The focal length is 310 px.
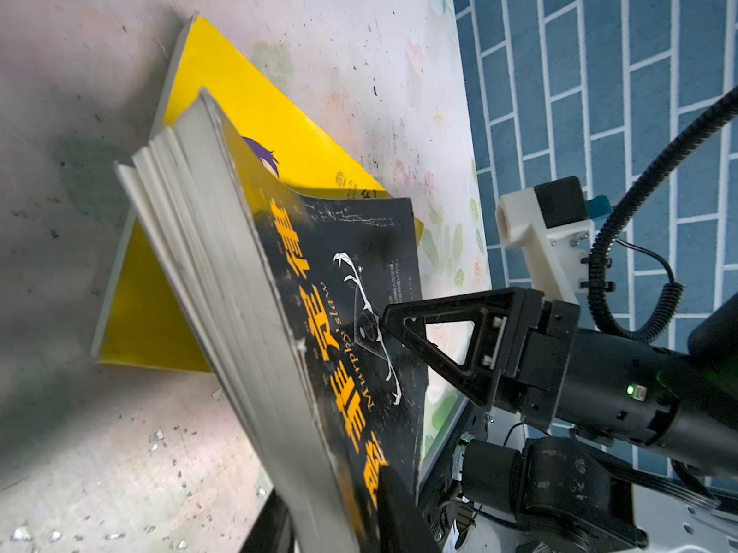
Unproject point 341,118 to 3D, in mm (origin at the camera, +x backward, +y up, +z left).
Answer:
(-246, 113, 23)

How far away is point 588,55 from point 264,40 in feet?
1.578

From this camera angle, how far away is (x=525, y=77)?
51.9 centimetres

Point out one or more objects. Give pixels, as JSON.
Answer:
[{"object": "black book", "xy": [337, 297]}]

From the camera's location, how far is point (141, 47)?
13.3 cm

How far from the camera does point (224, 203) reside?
0.226ft

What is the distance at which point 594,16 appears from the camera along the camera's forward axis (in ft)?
1.527

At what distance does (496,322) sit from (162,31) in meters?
0.210

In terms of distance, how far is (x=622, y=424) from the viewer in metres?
0.176

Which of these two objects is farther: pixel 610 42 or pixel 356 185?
pixel 610 42

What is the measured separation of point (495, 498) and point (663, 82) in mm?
516

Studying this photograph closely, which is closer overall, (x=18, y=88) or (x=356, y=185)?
(x=18, y=88)

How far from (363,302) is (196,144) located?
0.421ft

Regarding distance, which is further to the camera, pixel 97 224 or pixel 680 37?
pixel 680 37

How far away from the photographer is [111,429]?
0.112m

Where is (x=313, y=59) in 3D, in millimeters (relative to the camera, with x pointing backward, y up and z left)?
(-224, 141, 40)

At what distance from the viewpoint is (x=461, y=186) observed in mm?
457

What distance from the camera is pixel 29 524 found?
0.295 ft
